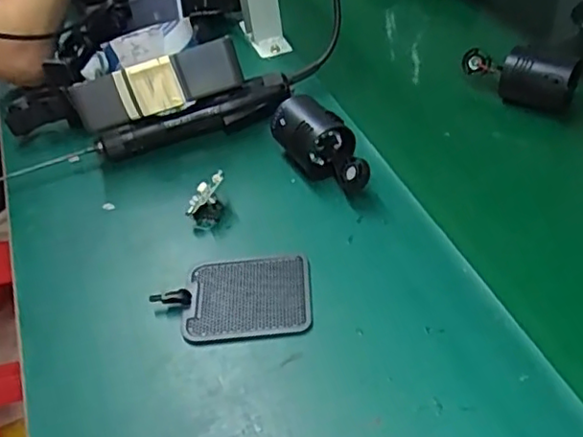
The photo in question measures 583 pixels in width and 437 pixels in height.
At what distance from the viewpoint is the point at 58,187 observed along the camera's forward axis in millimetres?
625

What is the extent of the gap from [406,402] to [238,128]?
1.142ft

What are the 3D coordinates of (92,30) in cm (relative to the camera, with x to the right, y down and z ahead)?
(-22.9, -21.7, 73.2)

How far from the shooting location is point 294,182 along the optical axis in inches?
23.72

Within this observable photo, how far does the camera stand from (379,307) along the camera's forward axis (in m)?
0.480

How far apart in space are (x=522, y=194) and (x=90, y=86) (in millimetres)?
463

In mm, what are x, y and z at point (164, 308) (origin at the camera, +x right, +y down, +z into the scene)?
(-100, 71, 500)

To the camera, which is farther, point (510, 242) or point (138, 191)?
point (510, 242)

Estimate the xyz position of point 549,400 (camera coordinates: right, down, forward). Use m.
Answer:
(0.170, 0.120, 0.406)

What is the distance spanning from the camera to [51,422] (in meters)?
0.449

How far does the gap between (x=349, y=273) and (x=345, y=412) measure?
0.126 m

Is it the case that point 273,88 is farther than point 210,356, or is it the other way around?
point 273,88

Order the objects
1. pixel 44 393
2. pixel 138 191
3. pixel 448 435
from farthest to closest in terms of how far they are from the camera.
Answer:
pixel 138 191
pixel 44 393
pixel 448 435

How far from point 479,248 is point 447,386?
0.314m

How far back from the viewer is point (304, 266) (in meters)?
0.513

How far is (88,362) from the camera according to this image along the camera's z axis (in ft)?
1.576

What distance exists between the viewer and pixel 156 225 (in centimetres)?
57.6

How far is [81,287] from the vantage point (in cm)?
52.9

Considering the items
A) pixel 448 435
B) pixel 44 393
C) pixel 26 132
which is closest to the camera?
pixel 448 435

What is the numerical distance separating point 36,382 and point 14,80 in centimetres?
41.9

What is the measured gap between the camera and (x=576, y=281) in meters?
0.665

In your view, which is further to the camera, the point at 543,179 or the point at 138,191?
the point at 543,179

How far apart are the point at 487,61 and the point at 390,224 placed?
0.255 meters
